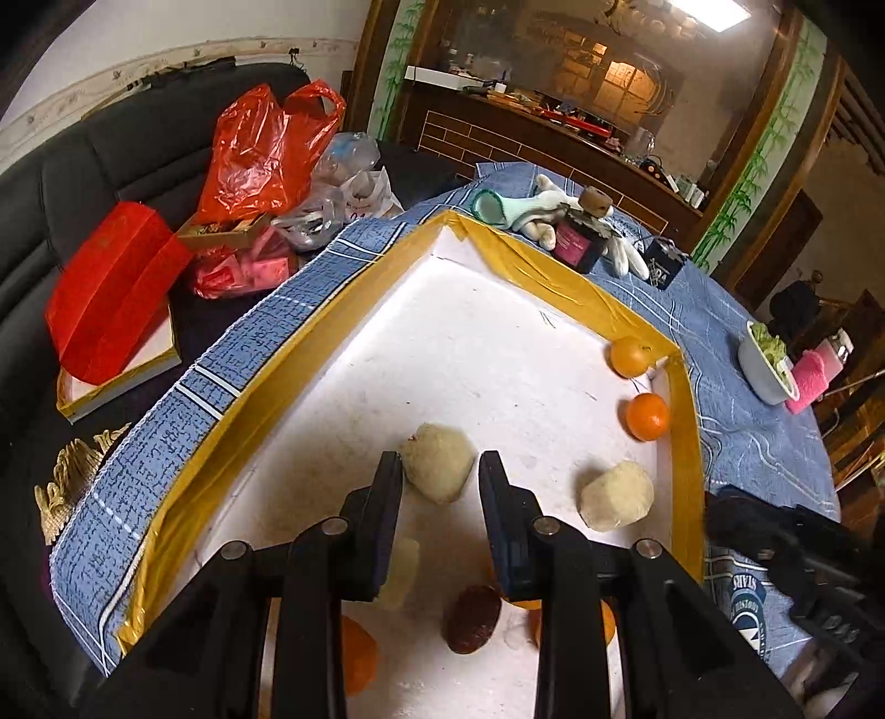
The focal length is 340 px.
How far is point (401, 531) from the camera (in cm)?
13.7
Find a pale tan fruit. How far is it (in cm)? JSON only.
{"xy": [438, 462], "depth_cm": 13.1}
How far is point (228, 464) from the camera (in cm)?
10.9
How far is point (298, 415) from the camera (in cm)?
15.2
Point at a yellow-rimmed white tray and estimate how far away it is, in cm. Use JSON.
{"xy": [559, 288], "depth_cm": 25.2}
